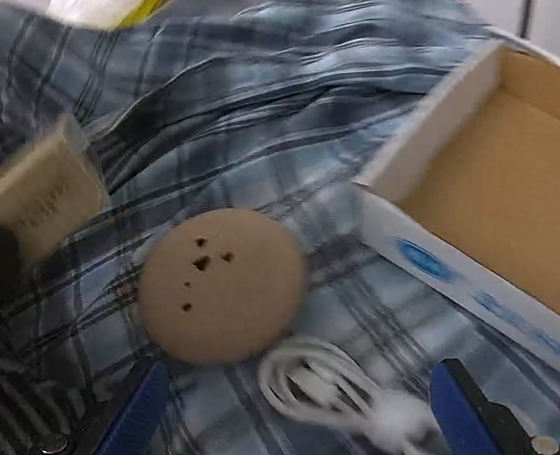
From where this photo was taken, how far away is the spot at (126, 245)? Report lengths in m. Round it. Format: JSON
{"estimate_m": 0.22}
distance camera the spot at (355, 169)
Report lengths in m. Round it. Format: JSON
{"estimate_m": 0.22}
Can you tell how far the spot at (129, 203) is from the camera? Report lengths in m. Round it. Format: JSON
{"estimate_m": 0.23}
